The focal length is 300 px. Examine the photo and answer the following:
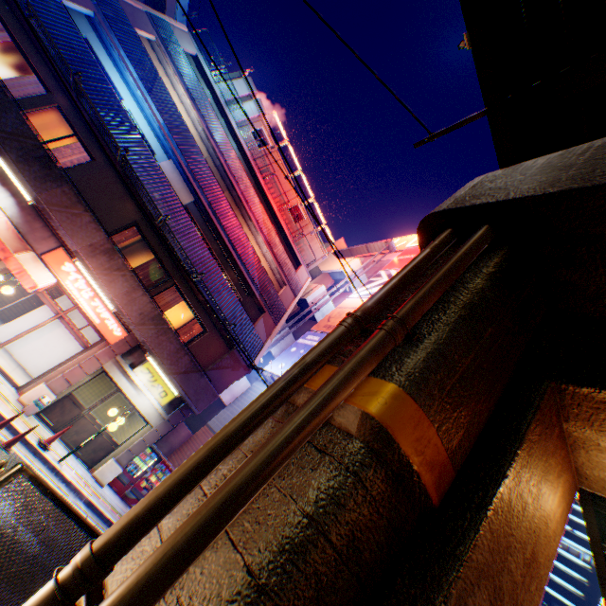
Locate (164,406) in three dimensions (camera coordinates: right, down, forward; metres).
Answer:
(-6.19, 4.62, 13.52)

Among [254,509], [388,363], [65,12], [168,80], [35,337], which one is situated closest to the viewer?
[254,509]

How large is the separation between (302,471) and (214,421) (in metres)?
18.9

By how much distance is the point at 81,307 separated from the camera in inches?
461

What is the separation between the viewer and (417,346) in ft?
8.71

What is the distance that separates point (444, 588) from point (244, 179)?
20.7 m

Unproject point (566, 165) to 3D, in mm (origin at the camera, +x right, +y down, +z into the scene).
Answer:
(2976, -1555, 3420)

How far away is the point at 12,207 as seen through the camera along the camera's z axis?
10.6m

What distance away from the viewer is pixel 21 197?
35.3ft

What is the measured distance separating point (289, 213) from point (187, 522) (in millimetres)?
23891

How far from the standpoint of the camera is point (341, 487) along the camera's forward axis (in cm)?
201

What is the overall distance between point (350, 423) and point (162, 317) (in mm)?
11816

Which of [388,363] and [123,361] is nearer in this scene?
[388,363]

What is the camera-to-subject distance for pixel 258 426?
2502 millimetres

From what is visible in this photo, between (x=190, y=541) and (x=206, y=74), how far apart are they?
24.5 m

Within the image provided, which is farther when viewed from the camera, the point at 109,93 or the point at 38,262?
the point at 109,93

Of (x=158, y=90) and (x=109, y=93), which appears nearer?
(x=109, y=93)

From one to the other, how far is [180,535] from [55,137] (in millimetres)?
15573

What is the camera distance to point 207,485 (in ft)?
8.20

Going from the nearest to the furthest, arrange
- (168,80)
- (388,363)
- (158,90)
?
(388,363)
(158,90)
(168,80)

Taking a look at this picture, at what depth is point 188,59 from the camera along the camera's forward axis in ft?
64.7

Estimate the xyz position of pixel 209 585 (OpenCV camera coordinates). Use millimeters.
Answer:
(-545, 1651, 1770)

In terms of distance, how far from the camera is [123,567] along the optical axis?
2.16m
